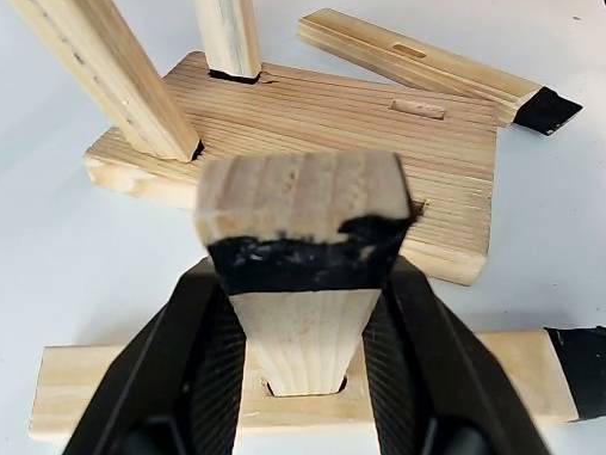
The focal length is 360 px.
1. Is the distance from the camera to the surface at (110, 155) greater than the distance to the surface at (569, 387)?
yes
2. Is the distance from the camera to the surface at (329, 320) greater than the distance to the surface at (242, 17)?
no
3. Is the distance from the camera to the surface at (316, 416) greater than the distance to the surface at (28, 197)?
no
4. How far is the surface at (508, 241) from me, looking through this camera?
roughly 20.0 centimeters
